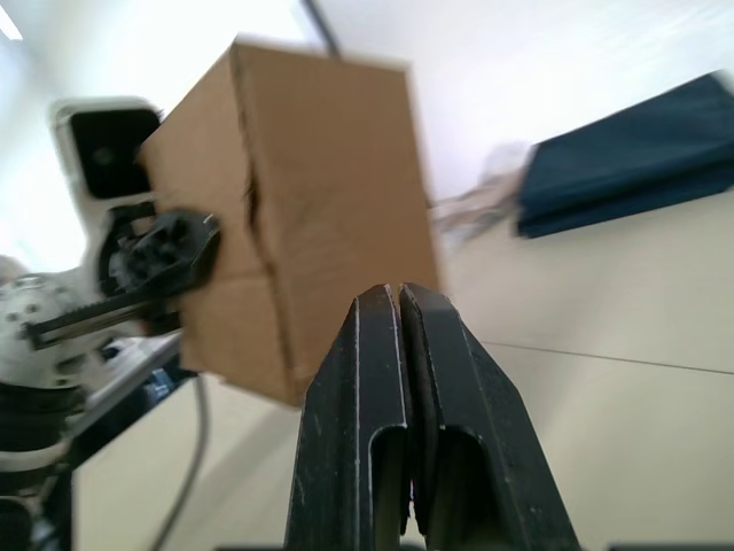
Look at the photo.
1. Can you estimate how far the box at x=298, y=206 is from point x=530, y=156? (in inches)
20.4
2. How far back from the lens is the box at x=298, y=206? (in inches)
5.2
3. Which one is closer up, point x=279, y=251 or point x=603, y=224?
point x=279, y=251
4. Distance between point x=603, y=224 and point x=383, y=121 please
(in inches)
15.8
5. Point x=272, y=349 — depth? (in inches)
5.5
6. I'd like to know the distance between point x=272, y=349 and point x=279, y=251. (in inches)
1.2
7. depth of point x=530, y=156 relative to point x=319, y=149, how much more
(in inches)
17.4
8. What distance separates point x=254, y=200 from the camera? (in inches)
5.2
